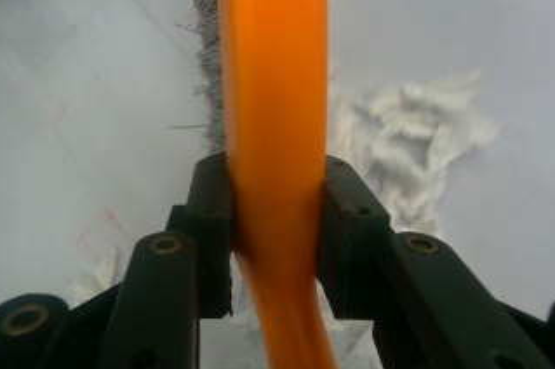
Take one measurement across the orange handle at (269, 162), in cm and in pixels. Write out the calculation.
Actual size ≈ 2.3 cm
Endpoints: (228, 164), (324, 161)
Size in the image = √((324 − 228)² + (164 − 161)²) = 96 px
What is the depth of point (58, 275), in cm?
21.8
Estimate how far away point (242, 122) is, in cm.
8.5
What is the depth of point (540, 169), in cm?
16.1
